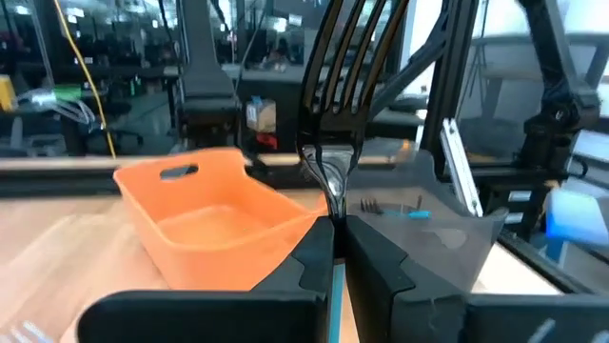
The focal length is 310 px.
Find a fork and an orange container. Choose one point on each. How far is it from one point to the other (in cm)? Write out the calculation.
Fork: pixel (333, 119), depth ≈ 10.3 cm
Orange container: pixel (221, 228), depth ≈ 36.1 cm
Offset across the image ≈ 13.7 cm
Depth offset = 36.1 − 10.3 = 25.8 cm
Distance = √(offset across the image² + depth offset²) = √(13.7² + 25.8²) = 29.2 cm
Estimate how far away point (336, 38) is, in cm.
9.5
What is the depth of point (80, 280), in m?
0.275
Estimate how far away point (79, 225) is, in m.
0.359
